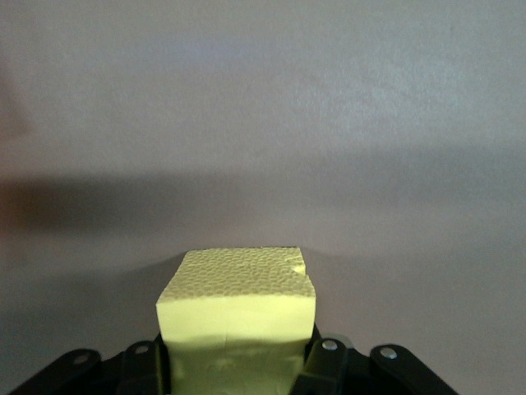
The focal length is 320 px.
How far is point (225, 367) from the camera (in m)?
0.116
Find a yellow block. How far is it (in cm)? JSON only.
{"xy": [236, 308], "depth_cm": 11.3}
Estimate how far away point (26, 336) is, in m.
0.174
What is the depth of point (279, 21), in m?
0.154
